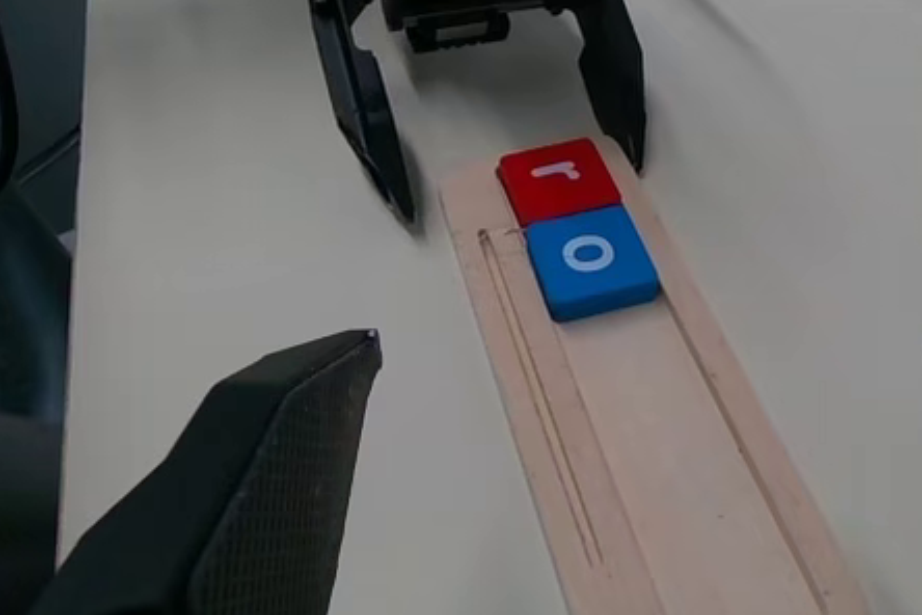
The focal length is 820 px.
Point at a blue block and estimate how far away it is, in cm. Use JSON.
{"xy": [592, 262], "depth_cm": 22.5}
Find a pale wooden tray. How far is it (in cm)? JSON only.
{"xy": [702, 574], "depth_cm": 17.9}
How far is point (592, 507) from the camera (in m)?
0.188
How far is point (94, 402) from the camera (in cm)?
21.0
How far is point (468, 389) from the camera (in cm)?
21.1
